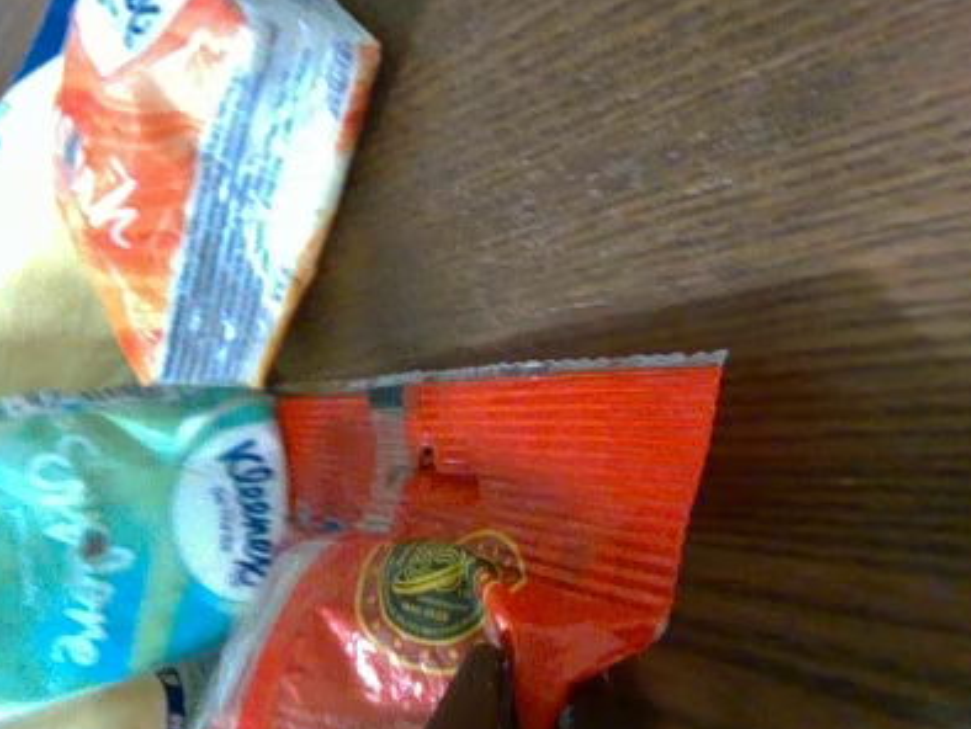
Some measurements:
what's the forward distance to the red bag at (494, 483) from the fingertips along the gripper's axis 1.0 in
